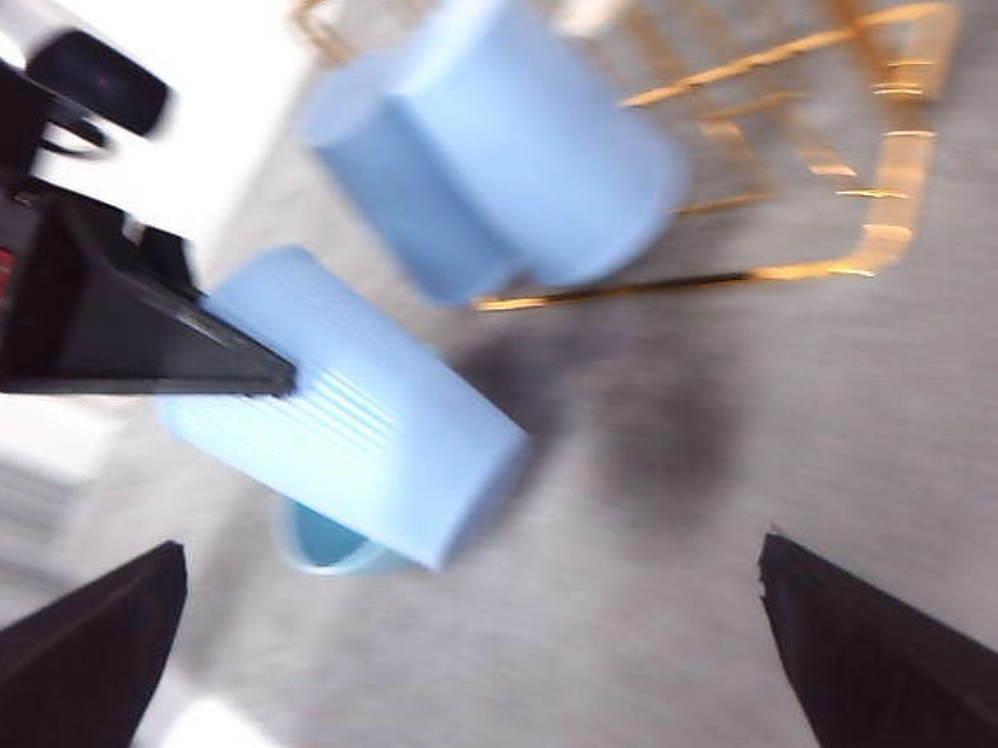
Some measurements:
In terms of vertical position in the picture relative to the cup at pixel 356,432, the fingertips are further down.
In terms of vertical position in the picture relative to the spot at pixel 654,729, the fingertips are further up.
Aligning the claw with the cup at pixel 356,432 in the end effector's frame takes 37 mm to the left and 32 mm down.
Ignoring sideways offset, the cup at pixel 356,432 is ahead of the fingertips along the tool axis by 117 mm.
